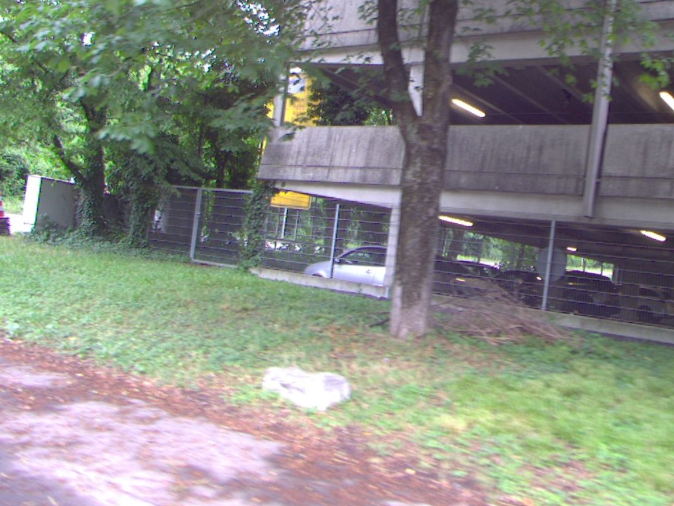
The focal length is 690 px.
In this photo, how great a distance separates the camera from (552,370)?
688 cm

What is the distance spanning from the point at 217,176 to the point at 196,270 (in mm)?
8414

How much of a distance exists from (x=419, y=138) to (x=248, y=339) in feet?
9.58

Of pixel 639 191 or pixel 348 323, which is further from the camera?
pixel 639 191

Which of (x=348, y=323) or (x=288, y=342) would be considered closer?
(x=288, y=342)

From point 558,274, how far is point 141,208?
11.9 meters

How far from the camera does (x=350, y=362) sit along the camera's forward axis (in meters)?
6.96

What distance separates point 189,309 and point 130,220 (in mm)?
10895

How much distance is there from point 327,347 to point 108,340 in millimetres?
2261

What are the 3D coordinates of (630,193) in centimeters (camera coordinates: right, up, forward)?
(477, 95, 1069)

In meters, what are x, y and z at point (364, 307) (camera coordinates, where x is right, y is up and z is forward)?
(0.48, -0.87, 11.75)

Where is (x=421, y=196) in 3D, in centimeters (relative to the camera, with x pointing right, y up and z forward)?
(99, 64, 799)

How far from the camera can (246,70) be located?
239 inches

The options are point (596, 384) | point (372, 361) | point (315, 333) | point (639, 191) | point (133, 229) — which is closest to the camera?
point (596, 384)

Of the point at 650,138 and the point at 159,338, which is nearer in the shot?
the point at 159,338

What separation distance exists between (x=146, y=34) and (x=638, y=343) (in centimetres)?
810

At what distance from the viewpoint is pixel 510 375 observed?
655cm

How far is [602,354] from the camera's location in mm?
7643

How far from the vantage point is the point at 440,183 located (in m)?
8.03

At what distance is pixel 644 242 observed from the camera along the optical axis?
17793 millimetres

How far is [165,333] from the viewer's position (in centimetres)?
826

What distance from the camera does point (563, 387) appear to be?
6.00m

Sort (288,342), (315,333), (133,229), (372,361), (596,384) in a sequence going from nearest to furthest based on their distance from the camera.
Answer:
(596,384)
(372,361)
(288,342)
(315,333)
(133,229)
